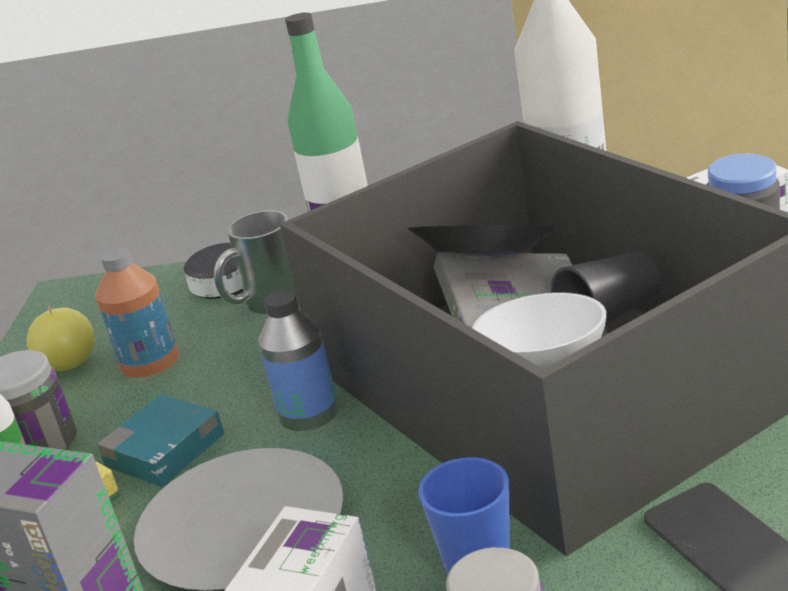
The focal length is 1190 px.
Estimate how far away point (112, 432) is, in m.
1.151
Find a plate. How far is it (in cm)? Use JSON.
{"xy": [227, 513], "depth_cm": 105.1}
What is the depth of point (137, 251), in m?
3.589
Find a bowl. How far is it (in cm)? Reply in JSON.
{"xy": [544, 326], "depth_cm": 110.1}
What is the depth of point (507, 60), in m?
4.509
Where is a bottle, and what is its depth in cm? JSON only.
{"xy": [320, 123], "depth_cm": 133.4}
